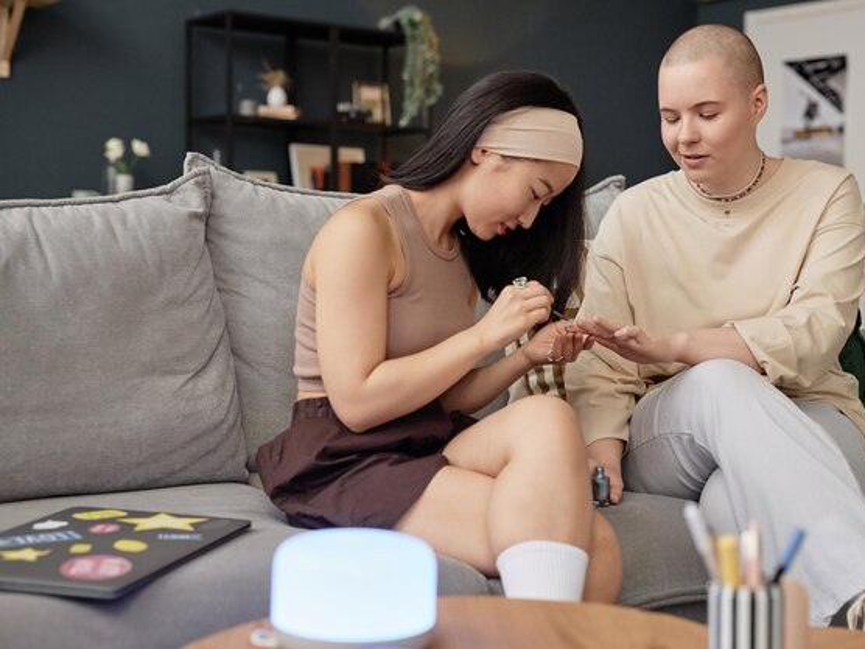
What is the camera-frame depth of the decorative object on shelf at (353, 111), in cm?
539.5
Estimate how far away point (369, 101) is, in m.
5.48
